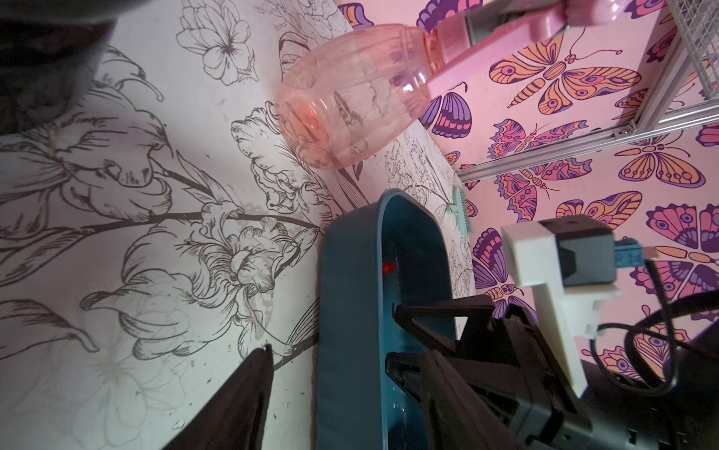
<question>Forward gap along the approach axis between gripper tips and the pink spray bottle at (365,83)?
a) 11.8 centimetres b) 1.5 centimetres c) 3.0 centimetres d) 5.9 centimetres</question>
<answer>a) 11.8 centimetres</answer>
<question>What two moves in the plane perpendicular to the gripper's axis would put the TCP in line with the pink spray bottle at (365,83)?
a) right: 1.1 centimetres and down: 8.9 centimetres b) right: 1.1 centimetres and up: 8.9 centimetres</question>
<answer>b) right: 1.1 centimetres and up: 8.9 centimetres</answer>
